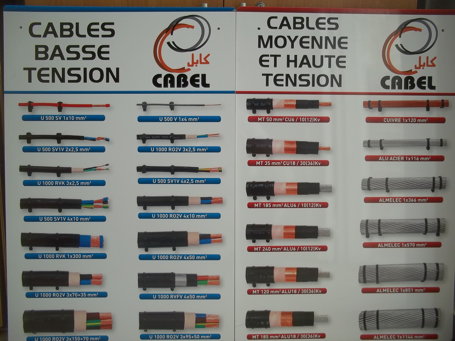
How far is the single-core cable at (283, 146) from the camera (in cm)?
100.5
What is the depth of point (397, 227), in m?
1.006
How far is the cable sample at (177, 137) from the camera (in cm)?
101.4
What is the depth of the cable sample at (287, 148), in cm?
100.5
